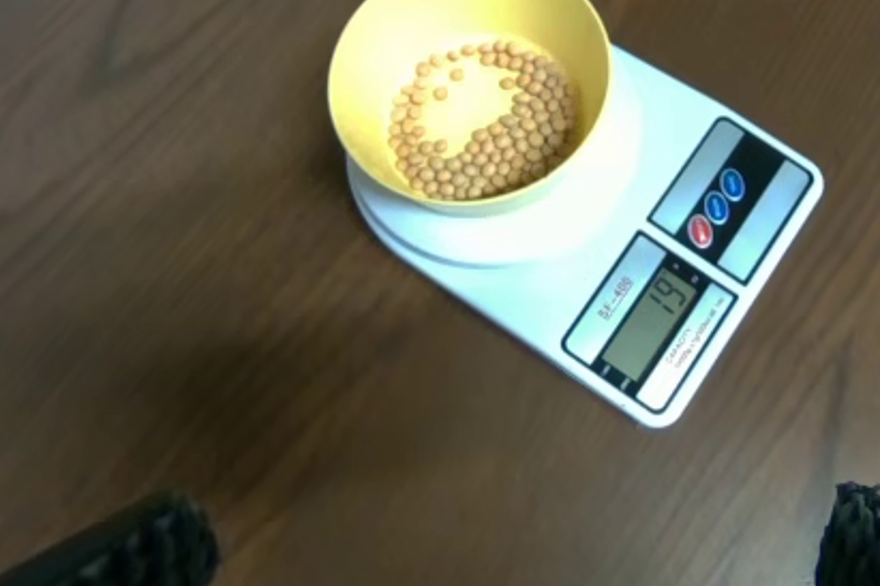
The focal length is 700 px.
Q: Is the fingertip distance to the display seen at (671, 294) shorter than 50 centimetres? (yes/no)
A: Yes.
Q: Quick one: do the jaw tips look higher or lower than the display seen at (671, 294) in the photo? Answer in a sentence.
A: In the photo, the jaw tips appear lower than the display seen at (671, 294).
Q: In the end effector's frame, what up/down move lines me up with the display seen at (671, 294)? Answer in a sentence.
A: Move the gripper 7.0 centimetres down.
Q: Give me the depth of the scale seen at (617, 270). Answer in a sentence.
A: I'd estimate 32.2 centimetres.
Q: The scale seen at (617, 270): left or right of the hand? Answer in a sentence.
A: Pretty sure it's right.
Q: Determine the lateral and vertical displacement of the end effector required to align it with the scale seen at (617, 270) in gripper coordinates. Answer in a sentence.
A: Move the gripper 4.5 centimetres right and 6.1 centimetres down.
